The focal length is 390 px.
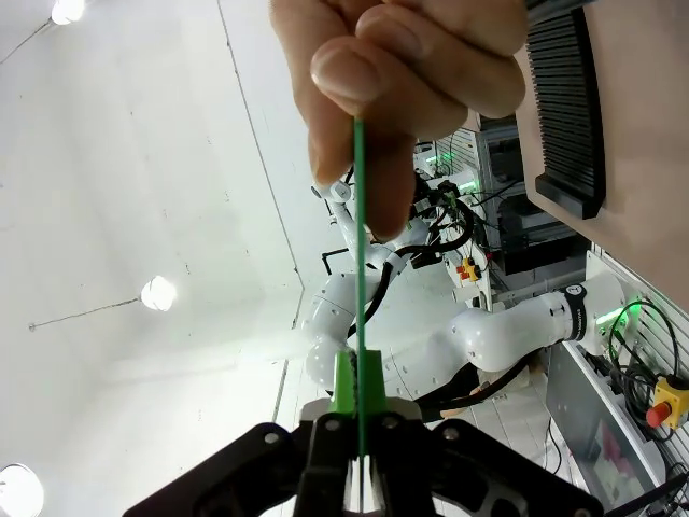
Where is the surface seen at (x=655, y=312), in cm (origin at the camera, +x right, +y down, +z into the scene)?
(61.9, 9.2, 59.6)

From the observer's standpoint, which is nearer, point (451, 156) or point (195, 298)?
point (451, 156)

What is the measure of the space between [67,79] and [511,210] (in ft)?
19.598

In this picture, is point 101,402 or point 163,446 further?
point 101,402

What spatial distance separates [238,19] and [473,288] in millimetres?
4522

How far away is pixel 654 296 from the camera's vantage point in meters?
0.597

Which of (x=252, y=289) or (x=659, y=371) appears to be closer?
(x=659, y=371)

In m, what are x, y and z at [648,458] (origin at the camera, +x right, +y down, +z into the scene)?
(0.644, 0.407, 0.567)

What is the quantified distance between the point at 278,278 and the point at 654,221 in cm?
559.7

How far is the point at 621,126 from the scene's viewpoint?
1.378 feet

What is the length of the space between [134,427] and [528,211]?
443.7 cm

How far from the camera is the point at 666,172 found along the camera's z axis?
352mm

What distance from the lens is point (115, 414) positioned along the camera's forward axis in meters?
3.979

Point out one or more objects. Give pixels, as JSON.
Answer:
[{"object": "PCB", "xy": [361, 260]}]

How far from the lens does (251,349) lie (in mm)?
4731

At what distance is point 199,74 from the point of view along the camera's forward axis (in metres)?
4.486

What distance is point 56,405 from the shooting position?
12.546ft

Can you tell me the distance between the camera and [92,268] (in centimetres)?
495.9
